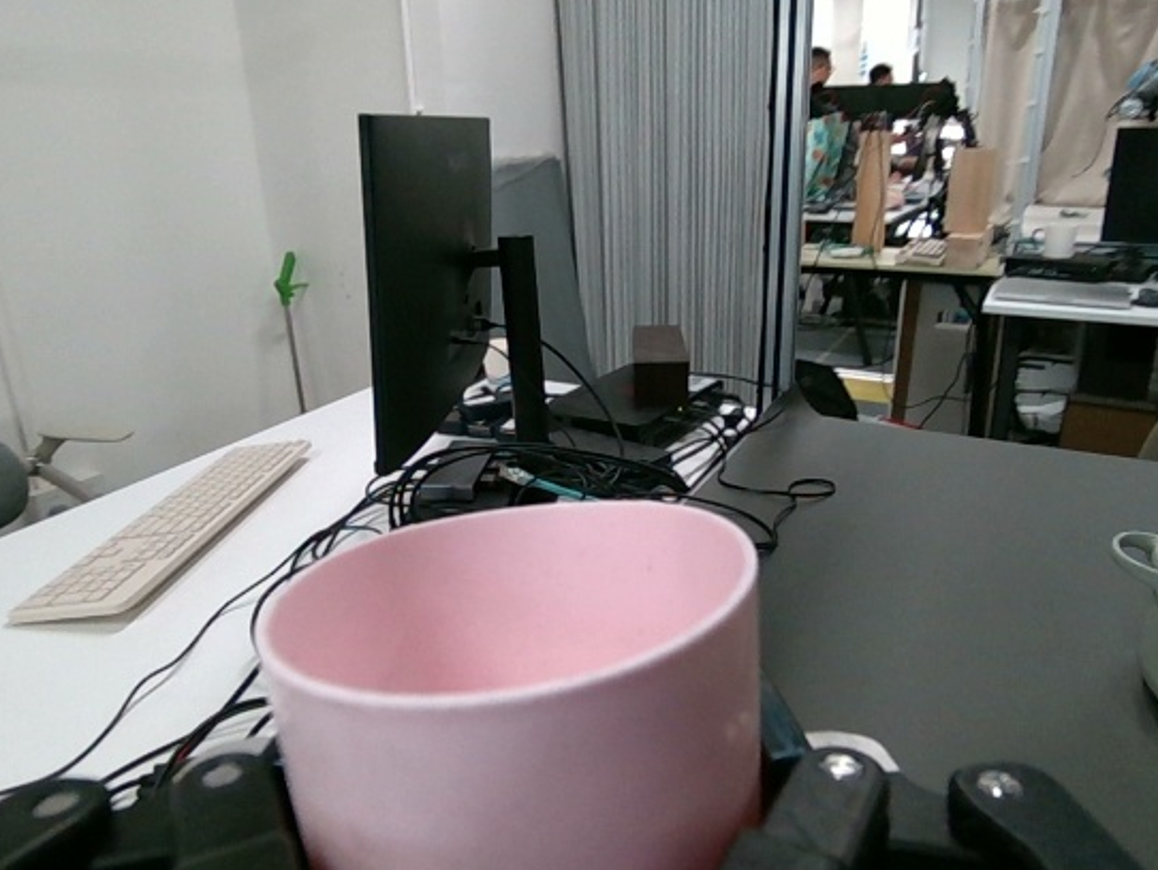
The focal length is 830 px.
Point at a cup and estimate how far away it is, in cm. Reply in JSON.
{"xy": [584, 742], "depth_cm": 9.1}
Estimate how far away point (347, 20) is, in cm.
221.3
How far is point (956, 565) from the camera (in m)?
0.86
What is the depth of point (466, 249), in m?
0.97
